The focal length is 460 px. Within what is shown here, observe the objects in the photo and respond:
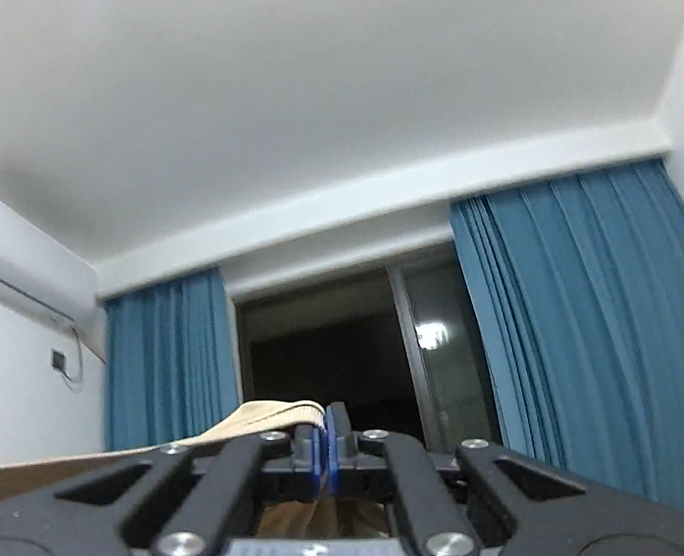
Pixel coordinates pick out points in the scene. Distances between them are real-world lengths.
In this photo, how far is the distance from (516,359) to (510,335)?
0.10 m

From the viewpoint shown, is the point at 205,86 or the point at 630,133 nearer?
the point at 205,86

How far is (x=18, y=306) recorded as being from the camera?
1704 millimetres

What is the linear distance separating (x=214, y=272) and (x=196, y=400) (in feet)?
2.13

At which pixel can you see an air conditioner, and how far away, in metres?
[15,274], 1.559 metres

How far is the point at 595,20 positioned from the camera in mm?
1339

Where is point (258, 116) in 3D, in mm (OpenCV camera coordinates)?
(-306, -613, 1635)

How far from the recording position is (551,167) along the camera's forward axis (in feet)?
6.12

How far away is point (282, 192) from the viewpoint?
2.03 metres

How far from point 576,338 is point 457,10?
1298 mm

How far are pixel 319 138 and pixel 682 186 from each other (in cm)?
175.4

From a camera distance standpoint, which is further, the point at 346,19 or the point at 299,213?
the point at 299,213

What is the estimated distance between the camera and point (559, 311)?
5.650 ft

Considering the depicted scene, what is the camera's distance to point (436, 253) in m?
2.17

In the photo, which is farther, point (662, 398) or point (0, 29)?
point (662, 398)

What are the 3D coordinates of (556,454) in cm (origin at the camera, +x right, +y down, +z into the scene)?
(82.0, 64.9, 150.1)

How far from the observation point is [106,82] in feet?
4.40

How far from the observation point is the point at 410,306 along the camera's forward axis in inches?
84.26
